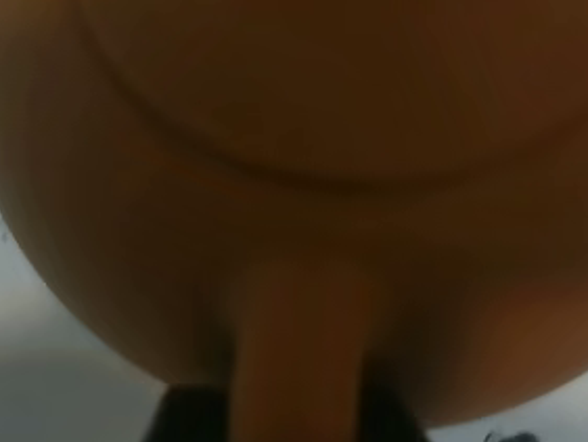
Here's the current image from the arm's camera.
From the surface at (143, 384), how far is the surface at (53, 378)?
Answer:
I get 0.021m.
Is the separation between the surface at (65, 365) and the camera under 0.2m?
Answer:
no
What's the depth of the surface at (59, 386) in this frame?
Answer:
It's 0.277m away.
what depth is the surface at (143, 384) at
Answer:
Depth: 0.272m.
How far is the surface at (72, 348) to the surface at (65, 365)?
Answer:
I get 0.004m.
